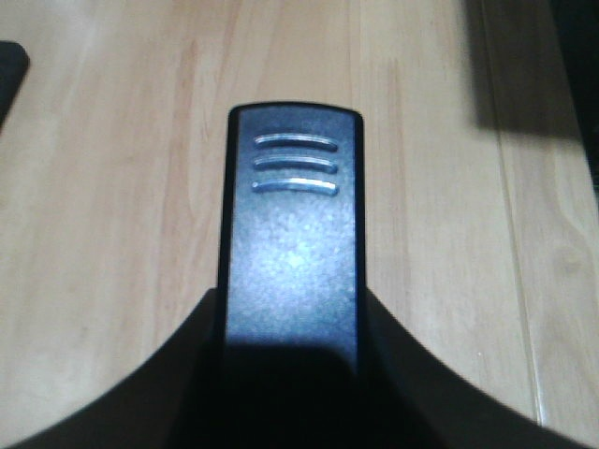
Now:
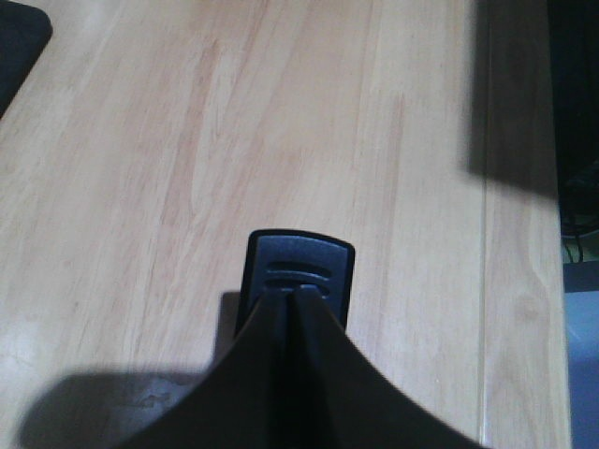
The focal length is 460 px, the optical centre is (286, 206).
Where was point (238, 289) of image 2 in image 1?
hidden
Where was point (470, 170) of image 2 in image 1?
[480, 125]
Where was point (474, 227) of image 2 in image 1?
[493, 184]
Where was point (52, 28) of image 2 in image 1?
[29, 57]
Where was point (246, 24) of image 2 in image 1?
[221, 19]
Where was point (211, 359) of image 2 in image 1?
hidden
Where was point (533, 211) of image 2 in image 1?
[556, 157]
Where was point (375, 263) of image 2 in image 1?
[392, 239]
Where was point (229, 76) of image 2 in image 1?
[211, 73]
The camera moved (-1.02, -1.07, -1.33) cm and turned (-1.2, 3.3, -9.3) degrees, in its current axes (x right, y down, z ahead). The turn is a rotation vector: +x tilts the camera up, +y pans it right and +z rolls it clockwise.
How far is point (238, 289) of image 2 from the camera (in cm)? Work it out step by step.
Same point in image 1: hidden, so can't triangulate
Estimated depth ≈ 21.4 cm
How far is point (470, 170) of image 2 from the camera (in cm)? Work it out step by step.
Same point in image 1: (480, 125)
Lens distortion: small
With the camera's turn undone = (480, 125) rotated by (1.2, -3.3, 9.3) degrees = (461, 147)
Parallax in y = 147 - 170 = -23 px
Pixels from centre = 147 - 206 = -59 px
Depth = (focal length · move down - pixels from centre · move ahead) / parallax = (460 · (-1.07) - (-59) · (-1.33)) / (-23) = (-492.2 - 78.47) / (-23) = -570.67 / (-23) = 24.8 cm
